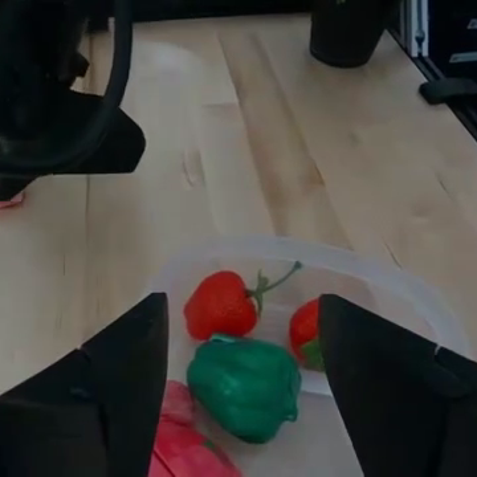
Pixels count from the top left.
how far is the green pepper located at [240, 384] off the gripper line vertically in the hand cam
(in centimeters) No need to be exact. Spell it out.
Down seven centimetres.
How far should I advance the hand so its fingertips are level with the green pepper located at [240, 384]? (in centimeters) No need to be exact. Spell it out.
Seven centimetres.
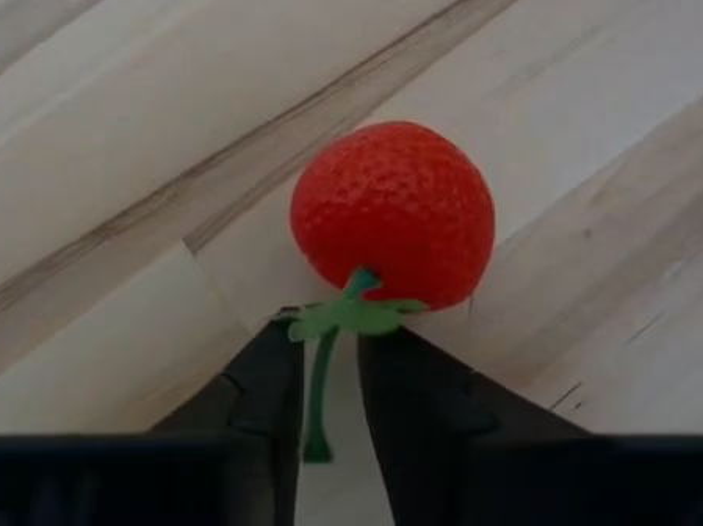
how far is the red strawberry located at [393, 213] off the gripper line vertically in the hand cam
(in centimeters) No need to be exact. Spell it out.
Up three centimetres.
